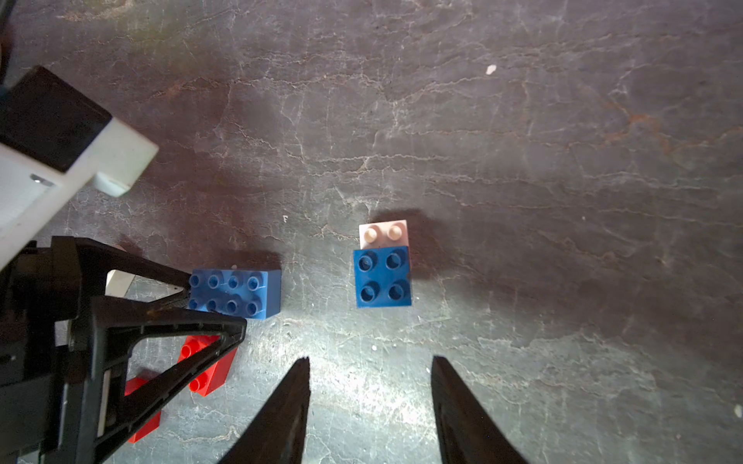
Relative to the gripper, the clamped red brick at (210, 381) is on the left.
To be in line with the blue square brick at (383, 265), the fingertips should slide 0.8 centimeters to the right.
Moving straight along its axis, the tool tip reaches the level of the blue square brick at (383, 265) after 6.3 centimeters.
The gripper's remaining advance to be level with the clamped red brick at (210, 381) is 6.0 centimeters.
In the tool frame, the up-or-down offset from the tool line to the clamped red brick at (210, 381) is 9.1 centimeters down.
